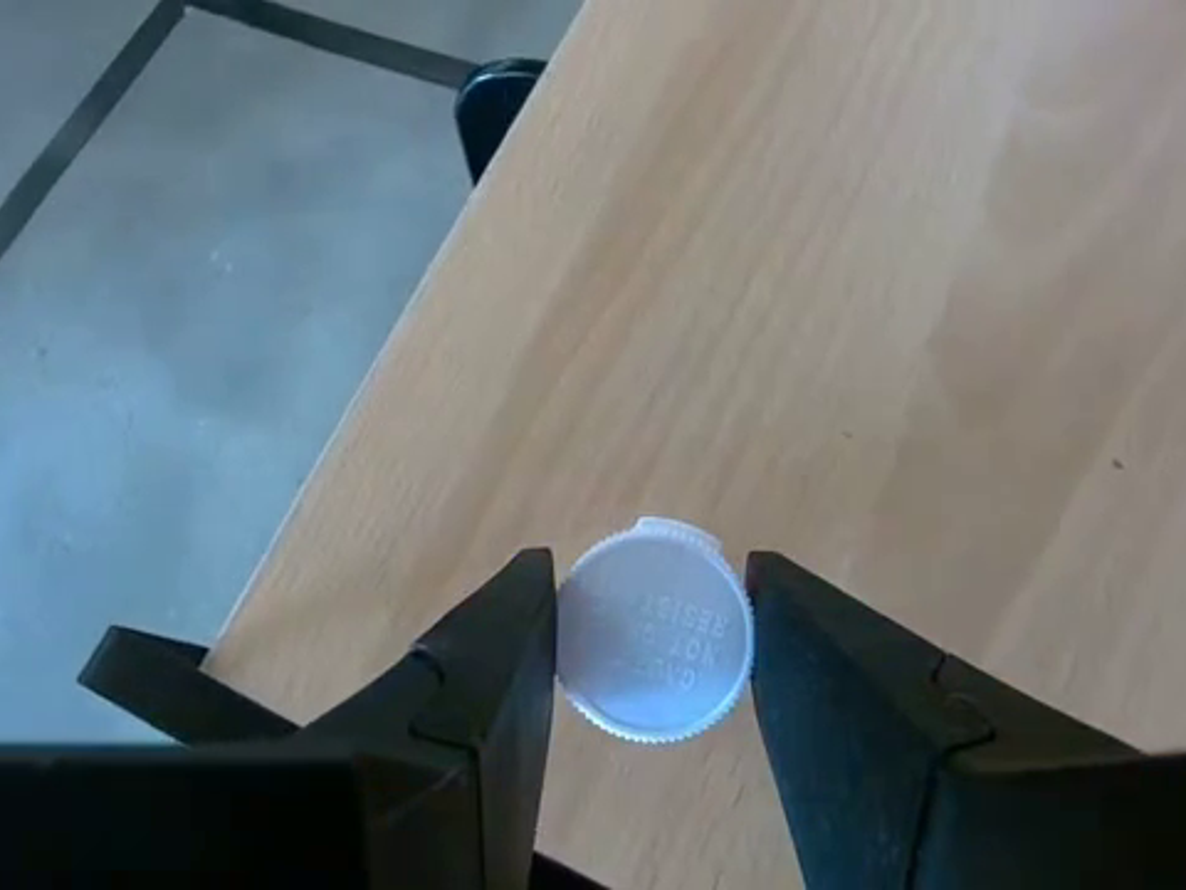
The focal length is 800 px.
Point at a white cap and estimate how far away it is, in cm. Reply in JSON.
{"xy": [651, 634], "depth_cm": 9.5}
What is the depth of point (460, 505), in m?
0.17
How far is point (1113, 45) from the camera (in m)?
0.20
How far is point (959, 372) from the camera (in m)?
0.17
